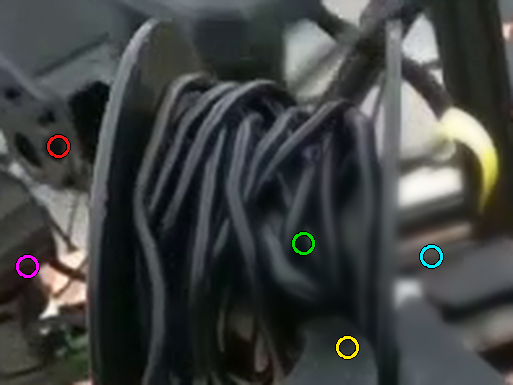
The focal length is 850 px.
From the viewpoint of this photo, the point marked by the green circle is 11 centimeters away.
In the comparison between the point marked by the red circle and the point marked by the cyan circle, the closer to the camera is the point marked by the red circle.
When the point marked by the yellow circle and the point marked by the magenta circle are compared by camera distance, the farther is the point marked by the magenta circle.
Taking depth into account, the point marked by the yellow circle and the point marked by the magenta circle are 53 centimeters apart.
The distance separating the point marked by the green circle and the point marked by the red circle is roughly 24 centimeters.
